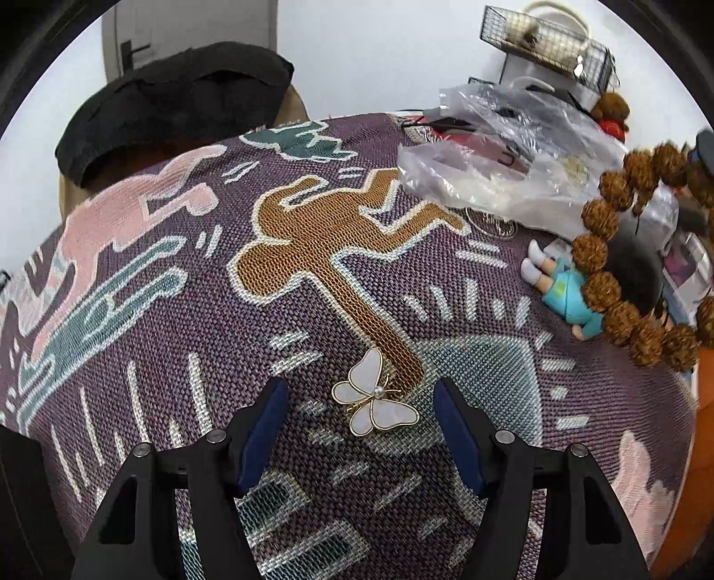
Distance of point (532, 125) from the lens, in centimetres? about 19.2cm
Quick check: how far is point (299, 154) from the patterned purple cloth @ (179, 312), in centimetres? about 19.8cm
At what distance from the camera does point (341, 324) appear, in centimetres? about 14.5cm
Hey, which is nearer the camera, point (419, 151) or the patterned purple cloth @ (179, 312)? the patterned purple cloth @ (179, 312)
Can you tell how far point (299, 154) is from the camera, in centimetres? about 24.4cm
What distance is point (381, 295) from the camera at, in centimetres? about 15.7cm
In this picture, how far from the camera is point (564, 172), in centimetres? about 14.5cm
